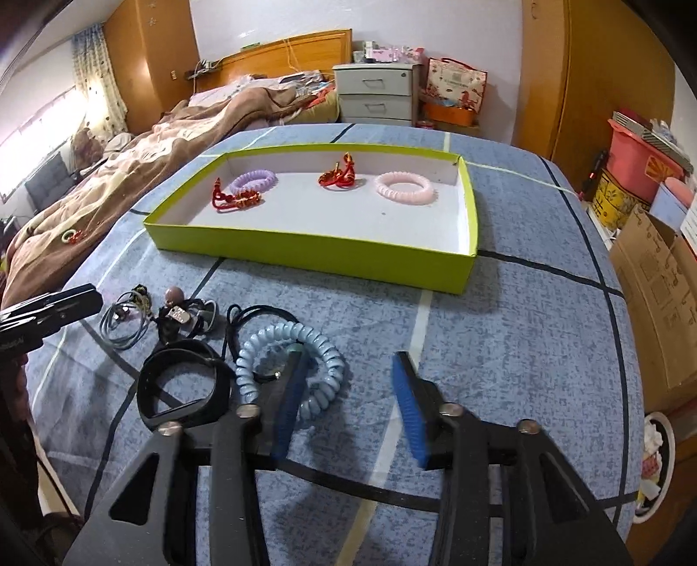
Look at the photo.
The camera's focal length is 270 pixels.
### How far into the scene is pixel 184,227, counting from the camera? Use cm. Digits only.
17.5

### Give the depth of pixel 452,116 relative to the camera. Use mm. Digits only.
1185

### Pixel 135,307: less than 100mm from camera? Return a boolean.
False

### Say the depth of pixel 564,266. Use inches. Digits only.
6.3

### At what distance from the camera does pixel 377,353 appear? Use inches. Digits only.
5.4

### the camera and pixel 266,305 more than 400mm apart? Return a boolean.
False

